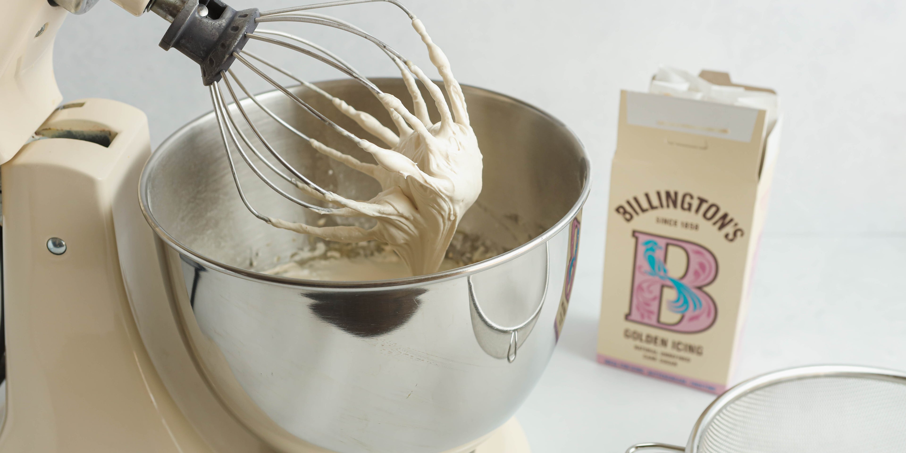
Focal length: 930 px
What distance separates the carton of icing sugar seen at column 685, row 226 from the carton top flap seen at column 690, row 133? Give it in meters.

About 0.054 meters.

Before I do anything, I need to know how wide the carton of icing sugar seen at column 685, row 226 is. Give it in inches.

3.3 inches wide.

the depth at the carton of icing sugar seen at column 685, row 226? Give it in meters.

Close to 0.513 meters.

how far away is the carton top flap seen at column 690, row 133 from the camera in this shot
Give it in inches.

I'd say 19.3 inches.

